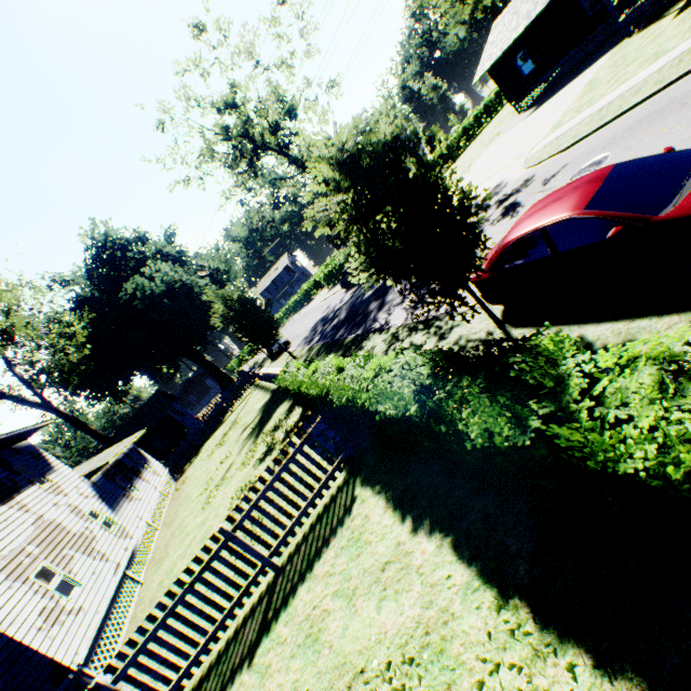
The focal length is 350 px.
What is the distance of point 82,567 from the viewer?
41.3 feet

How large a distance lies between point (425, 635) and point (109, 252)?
56.7 metres

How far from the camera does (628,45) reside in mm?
17391

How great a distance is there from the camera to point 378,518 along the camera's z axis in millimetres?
6191

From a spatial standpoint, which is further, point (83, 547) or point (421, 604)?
point (83, 547)

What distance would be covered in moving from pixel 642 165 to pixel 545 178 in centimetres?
851

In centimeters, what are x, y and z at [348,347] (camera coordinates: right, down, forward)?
(13, 8, 1622)

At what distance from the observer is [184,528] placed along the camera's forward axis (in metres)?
15.6

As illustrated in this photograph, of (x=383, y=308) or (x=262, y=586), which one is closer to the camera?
(x=262, y=586)

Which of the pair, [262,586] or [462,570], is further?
[262,586]

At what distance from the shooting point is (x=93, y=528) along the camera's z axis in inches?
587

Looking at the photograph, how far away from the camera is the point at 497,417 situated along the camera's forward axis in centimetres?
338

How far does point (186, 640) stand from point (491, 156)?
1175 inches

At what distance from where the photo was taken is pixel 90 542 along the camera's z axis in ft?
46.0

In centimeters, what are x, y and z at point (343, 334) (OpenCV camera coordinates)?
(-9, -64, 1958)

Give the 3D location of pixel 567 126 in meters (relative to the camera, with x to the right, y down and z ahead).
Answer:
(9.55, -9.41, 14.87)

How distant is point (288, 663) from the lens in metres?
5.36

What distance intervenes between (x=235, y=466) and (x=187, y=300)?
30565 millimetres

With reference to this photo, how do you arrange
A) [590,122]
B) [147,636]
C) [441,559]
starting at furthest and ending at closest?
[590,122] → [147,636] → [441,559]

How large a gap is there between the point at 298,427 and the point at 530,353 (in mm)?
11017

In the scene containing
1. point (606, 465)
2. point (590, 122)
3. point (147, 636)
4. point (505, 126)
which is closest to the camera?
point (606, 465)

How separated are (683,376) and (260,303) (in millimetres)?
22655

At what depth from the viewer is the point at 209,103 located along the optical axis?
27.7m
